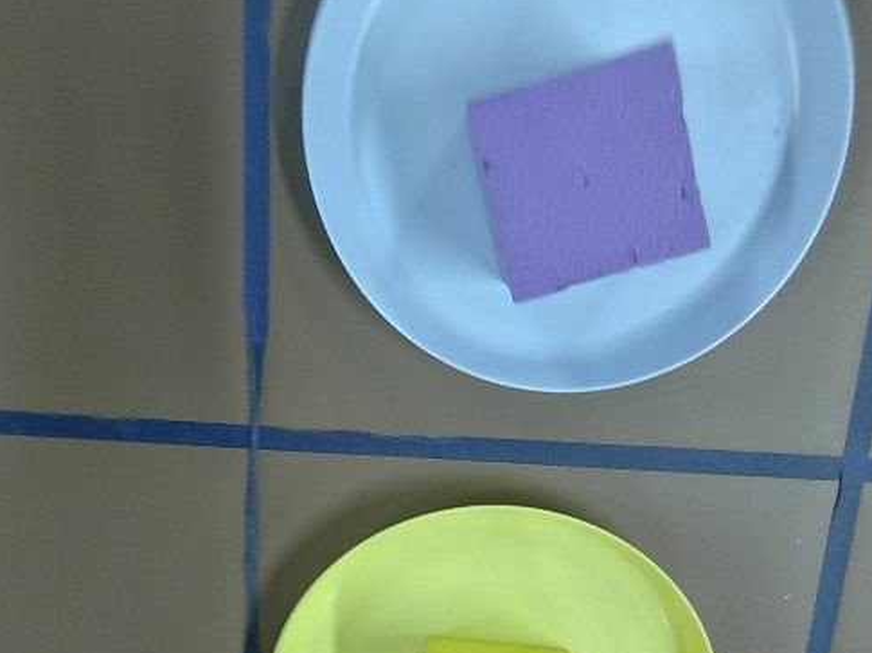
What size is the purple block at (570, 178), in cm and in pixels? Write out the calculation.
Actual span: about 6.5 cm
Edge pixels: (488, 202), (689, 144)
Span in the image = sqrt((689 - 488)^2 + (202 - 144)^2) = 209 px
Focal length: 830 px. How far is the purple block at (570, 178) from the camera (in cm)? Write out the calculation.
Depth = focal length * actual span / span in the image = 830 * 6.5 / 209 = 25.8 cm
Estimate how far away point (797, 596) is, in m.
0.353
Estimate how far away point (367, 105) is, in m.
0.301
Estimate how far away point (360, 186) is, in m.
0.308
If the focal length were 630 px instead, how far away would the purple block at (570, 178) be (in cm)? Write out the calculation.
Depth = focal length * actual span / span in the image = 630 * 6.5 / 209 = 19.6 cm
